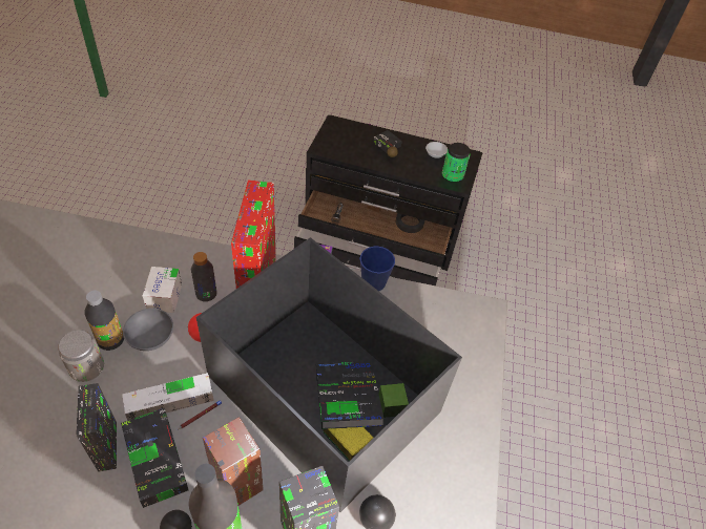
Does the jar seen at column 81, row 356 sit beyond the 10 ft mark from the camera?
no
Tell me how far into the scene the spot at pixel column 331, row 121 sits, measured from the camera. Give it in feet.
8.2 ft
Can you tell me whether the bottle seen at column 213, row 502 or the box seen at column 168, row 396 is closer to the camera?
the bottle
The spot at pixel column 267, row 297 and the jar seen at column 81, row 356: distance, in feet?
1.3 ft
